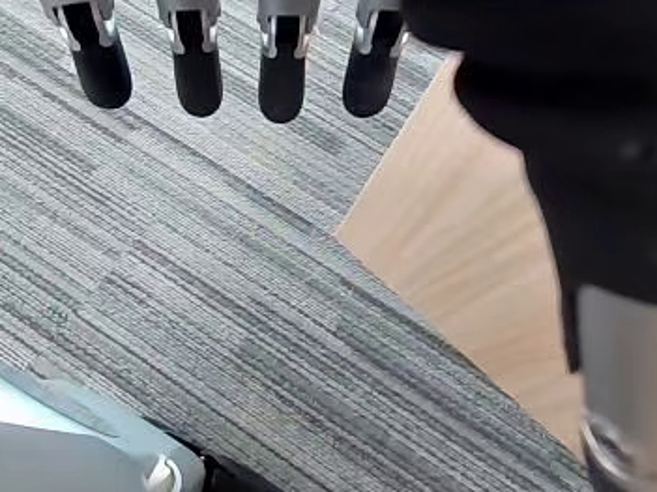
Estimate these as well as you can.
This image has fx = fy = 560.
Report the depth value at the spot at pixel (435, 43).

53 millimetres.

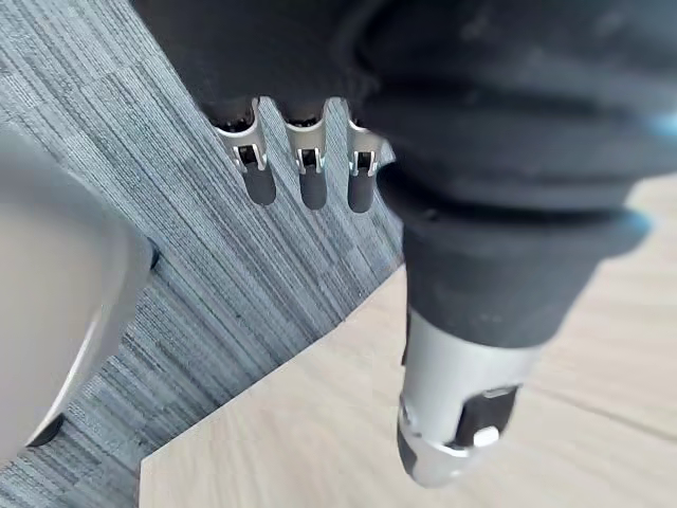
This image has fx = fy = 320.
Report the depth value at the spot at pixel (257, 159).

139 millimetres.

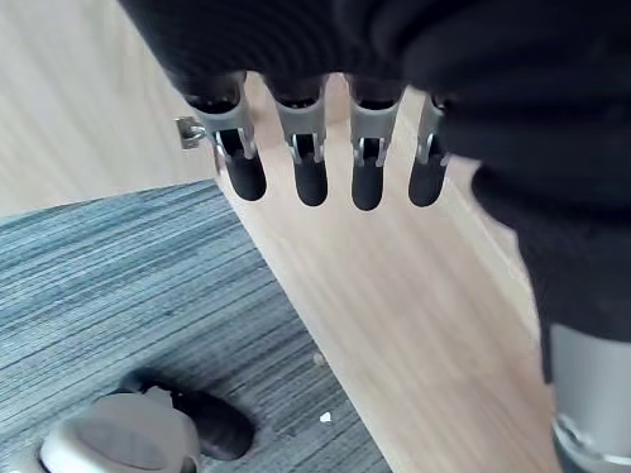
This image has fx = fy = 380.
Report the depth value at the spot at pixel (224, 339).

592 millimetres.

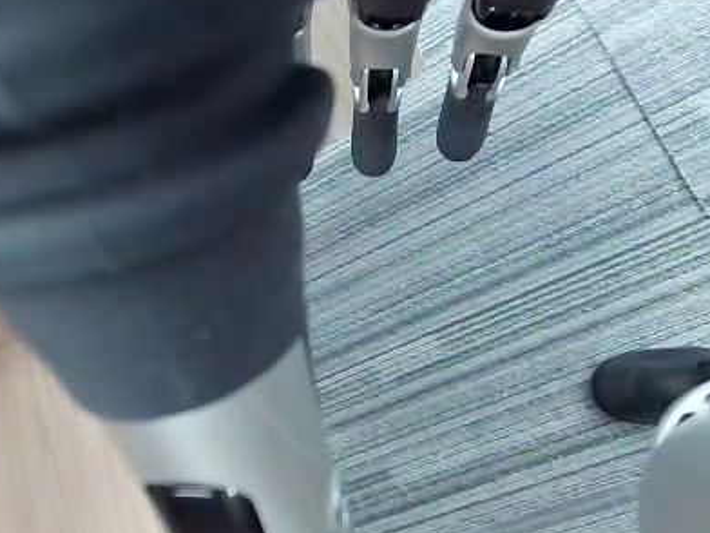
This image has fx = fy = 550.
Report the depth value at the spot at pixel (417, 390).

609 millimetres.

